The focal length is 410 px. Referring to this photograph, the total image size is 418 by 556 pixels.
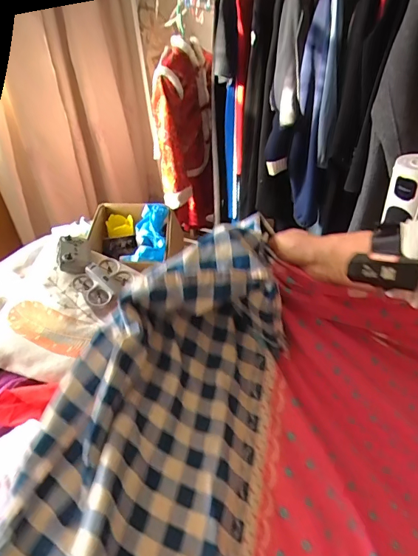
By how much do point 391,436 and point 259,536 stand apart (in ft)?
0.71

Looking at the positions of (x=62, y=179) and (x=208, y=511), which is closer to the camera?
(x=208, y=511)

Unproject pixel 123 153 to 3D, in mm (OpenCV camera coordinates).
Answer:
(-398, -584, 1929)

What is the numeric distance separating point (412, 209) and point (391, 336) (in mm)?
591

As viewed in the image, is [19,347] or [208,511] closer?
[208,511]

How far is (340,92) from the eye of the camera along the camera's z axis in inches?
43.69

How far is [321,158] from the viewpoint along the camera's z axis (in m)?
1.31

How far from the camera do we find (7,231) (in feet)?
5.63

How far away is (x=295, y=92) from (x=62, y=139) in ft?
3.17

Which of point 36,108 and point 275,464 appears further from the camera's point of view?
point 36,108

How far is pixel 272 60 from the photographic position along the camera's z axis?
1186 millimetres

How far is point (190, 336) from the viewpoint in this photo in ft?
1.80

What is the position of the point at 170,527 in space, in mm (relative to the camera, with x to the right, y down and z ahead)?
(-40, 258, 428)

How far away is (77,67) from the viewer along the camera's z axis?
5.380ft

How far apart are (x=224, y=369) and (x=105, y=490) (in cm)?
20.2

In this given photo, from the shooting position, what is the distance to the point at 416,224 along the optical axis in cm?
45.6

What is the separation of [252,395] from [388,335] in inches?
8.90

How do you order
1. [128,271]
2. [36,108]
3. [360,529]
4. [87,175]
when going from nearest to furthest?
[360,529] → [128,271] → [36,108] → [87,175]

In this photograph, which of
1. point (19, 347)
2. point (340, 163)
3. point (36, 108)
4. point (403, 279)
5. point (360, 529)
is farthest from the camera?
point (36, 108)

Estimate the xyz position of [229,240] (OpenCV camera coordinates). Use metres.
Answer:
(0.025, -0.045, 0.504)

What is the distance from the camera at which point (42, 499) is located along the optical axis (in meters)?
0.41

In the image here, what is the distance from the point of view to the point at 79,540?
365 millimetres

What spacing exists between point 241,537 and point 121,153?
5.792 ft
